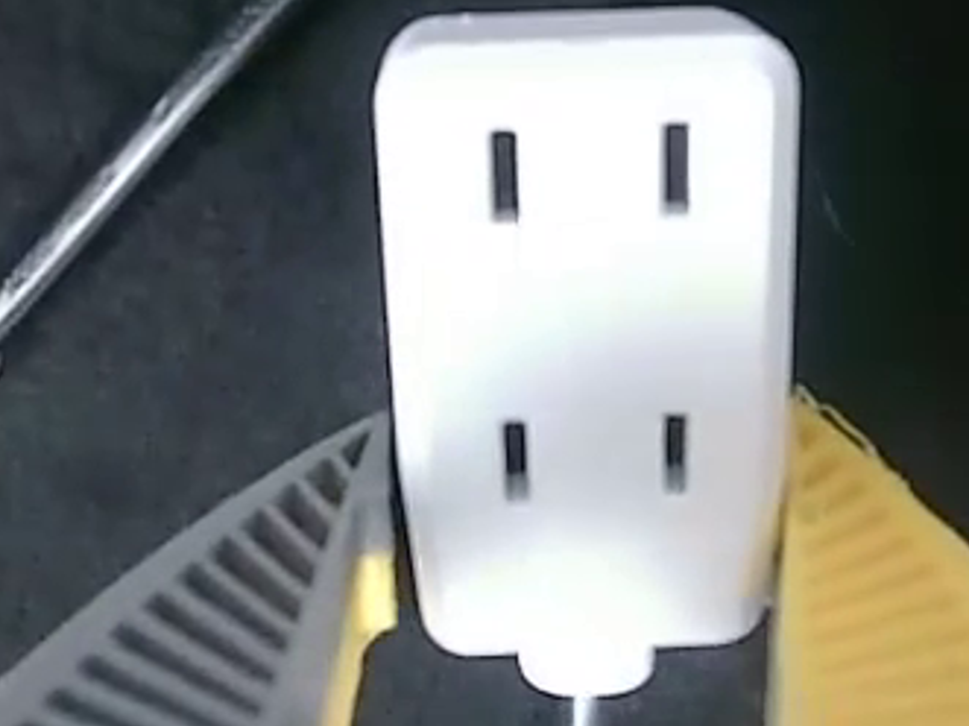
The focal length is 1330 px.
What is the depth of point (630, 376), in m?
0.106
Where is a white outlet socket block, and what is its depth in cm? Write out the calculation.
Position in the image: (584, 165)
Endpoints: (390, 352), (791, 352)
Size in pixels = 791 - 390 = 401 px
Physical size ≈ 3.2 cm
Distance = focal length · physical size / size in pixels = 1330 · 3.2 / 401 = 10.6 cm
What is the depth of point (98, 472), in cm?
15.9
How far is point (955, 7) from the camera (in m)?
0.127
